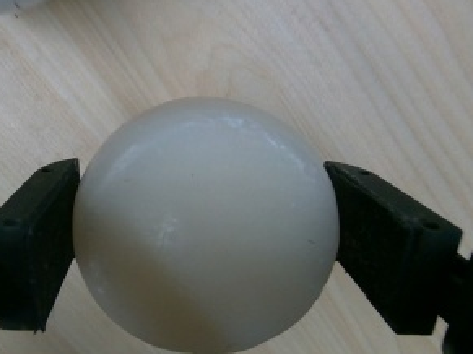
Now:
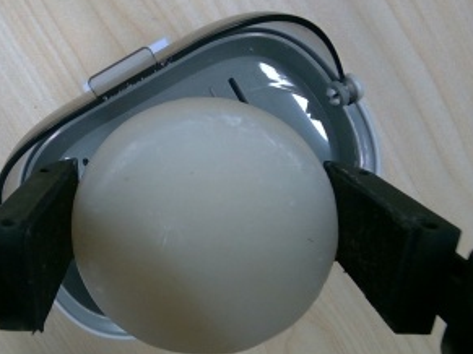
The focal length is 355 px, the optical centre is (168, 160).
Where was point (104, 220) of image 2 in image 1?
moved
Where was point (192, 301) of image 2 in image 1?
moved
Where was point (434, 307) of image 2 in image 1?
on the gripper
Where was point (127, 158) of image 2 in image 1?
moved
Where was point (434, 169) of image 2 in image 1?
out of view
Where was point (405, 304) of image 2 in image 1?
on the gripper
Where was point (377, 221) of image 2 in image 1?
on the gripper
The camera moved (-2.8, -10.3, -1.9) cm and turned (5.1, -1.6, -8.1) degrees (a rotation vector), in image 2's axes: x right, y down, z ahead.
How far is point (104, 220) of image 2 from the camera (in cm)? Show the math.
In image 1: it moved, so can't triangulate
Estimated depth: about 7.6 cm
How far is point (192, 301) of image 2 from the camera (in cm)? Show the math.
In image 1: it moved, so can't triangulate
Estimated depth: about 7.7 cm
